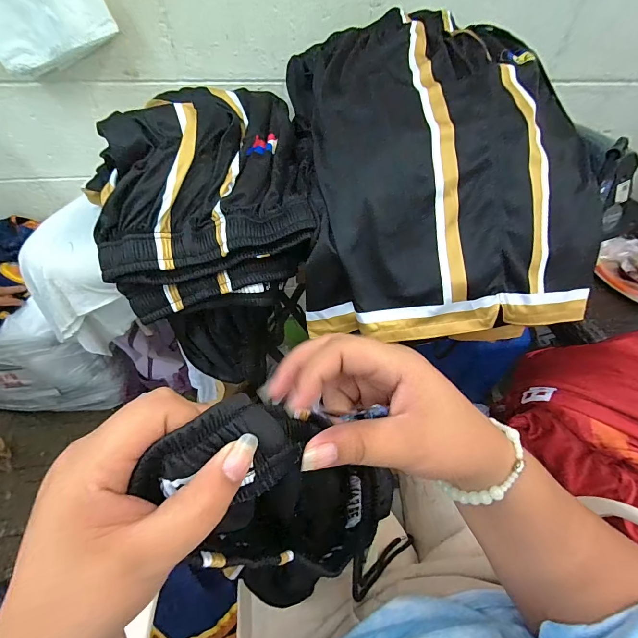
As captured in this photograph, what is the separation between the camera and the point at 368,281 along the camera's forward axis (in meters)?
0.397

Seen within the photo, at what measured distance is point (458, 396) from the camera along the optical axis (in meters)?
0.207

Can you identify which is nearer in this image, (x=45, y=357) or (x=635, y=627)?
(x=635, y=627)

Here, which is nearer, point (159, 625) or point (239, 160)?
point (239, 160)

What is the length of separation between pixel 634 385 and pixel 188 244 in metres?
0.623

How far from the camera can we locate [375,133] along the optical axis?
1.293 ft

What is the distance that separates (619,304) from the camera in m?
0.914

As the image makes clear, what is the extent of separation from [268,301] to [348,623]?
1.130ft

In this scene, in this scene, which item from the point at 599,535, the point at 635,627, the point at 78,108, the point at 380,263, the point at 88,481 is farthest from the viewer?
the point at 78,108

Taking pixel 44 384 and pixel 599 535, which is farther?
pixel 44 384

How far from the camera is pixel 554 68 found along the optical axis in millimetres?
780

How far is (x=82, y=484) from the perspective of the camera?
13.6cm

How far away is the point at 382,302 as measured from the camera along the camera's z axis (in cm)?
40.1

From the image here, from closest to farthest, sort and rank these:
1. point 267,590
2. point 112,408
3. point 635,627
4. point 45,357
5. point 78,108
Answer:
point 635,627 < point 267,590 < point 78,108 < point 45,357 < point 112,408

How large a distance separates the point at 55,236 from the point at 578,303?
0.772 m

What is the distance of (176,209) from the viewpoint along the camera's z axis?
40.7 centimetres

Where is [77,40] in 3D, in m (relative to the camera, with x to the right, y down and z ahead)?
(-0.409, -0.472, 0.591)

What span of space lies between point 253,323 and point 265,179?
0.626 ft

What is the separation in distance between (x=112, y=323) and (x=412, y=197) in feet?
1.935

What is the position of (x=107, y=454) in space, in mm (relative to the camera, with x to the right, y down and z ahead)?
(-85, 55, 141)

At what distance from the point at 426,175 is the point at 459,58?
0.190 metres

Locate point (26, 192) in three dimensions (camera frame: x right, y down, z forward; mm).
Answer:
(-734, -317, 874)

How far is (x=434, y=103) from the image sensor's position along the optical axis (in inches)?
15.82
